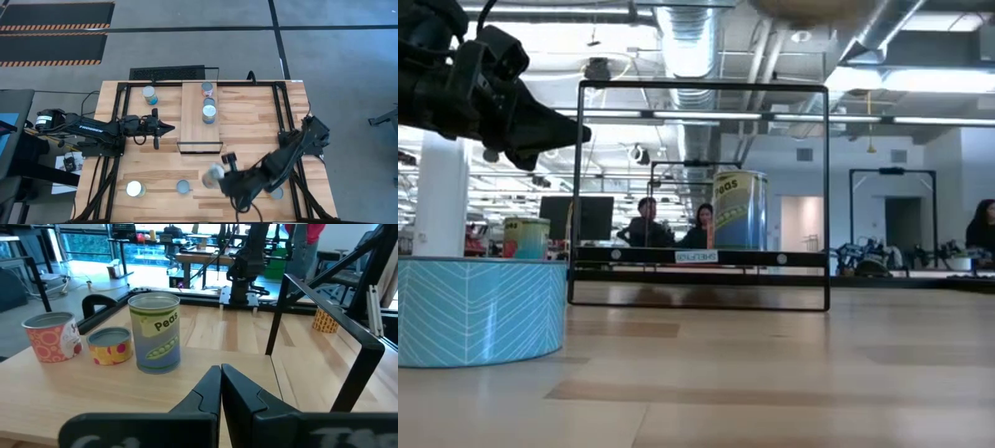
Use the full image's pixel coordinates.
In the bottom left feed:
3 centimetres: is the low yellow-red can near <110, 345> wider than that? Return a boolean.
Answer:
true
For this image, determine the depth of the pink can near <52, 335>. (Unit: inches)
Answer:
About 11.1 inches from the camera.
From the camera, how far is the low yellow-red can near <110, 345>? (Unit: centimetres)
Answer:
Maybe 29.0 centimetres.
